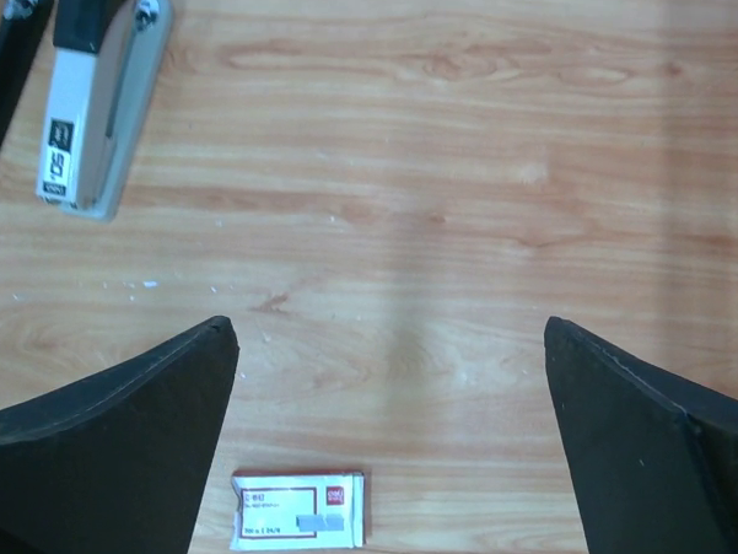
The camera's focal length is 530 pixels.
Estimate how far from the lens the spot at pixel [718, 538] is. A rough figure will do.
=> Estimated at 7 cm.
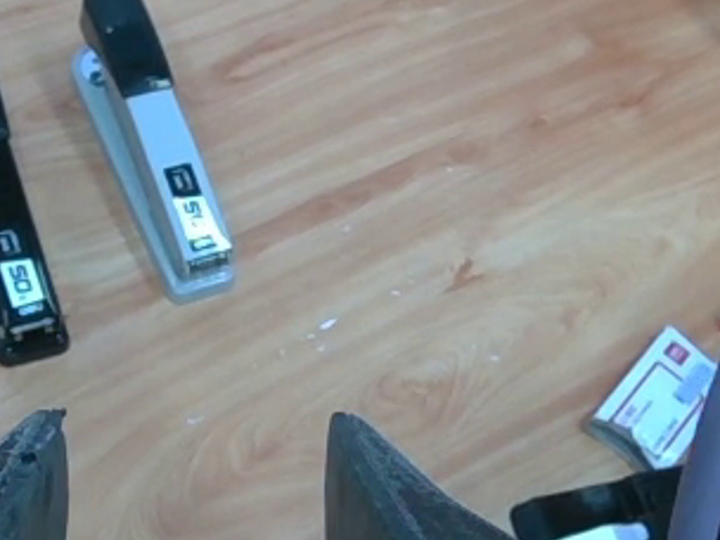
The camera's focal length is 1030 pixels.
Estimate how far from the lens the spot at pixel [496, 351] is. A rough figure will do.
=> Estimated at 49 cm.
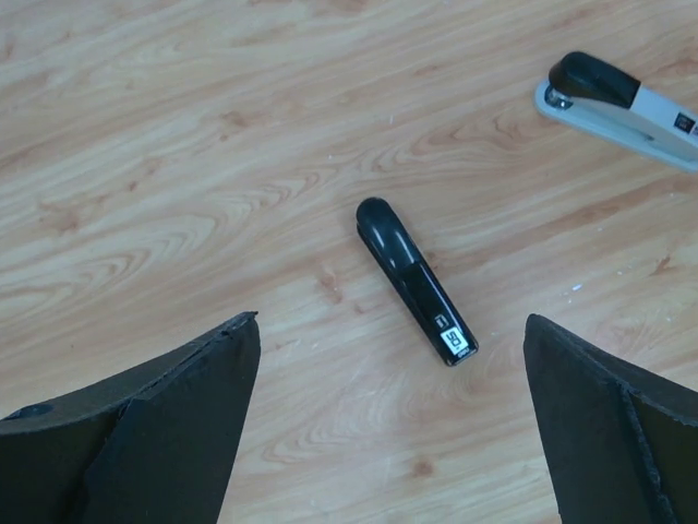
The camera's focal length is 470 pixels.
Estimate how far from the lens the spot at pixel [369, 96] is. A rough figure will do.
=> Estimated at 43 cm.
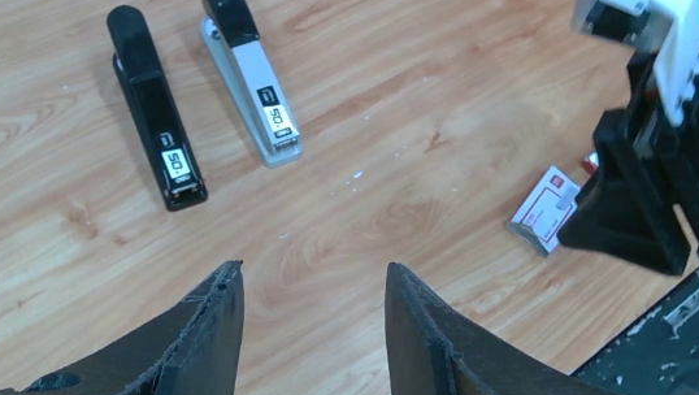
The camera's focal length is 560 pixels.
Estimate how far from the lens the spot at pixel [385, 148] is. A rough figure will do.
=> Estimated at 46 cm.
